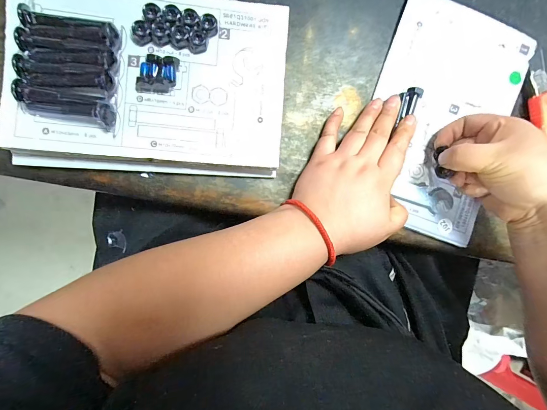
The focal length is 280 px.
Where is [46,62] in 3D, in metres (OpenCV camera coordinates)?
(-0.186, -0.117, 0.233)

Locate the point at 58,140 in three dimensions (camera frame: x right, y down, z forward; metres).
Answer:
(-0.187, -0.056, 0.247)

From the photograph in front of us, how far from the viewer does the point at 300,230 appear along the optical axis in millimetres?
234

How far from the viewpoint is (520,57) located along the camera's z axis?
0.31 meters

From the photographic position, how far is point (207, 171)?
10.65 inches

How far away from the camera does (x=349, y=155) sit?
0.873 feet

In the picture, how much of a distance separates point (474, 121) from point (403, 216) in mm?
118

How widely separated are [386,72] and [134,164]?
27.0cm

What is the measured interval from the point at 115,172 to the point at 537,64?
45.3 cm

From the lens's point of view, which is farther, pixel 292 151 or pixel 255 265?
pixel 292 151

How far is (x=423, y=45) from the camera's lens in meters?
0.30

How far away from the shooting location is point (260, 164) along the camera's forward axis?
0.27m

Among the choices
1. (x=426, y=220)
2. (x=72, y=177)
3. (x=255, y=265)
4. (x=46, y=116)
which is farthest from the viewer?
(x=426, y=220)

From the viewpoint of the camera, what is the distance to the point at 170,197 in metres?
0.28

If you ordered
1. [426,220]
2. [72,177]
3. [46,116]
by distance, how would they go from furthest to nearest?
[426,220], [72,177], [46,116]

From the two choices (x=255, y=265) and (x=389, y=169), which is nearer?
(x=255, y=265)

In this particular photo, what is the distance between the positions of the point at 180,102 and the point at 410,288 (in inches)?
12.37

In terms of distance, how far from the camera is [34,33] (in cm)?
23.4

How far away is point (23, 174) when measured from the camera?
0.865 ft

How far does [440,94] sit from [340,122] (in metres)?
0.12

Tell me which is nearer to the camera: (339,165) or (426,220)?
(339,165)

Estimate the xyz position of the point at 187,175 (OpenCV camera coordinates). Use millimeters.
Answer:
(-85, -29, 281)

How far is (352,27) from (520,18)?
19.5 centimetres
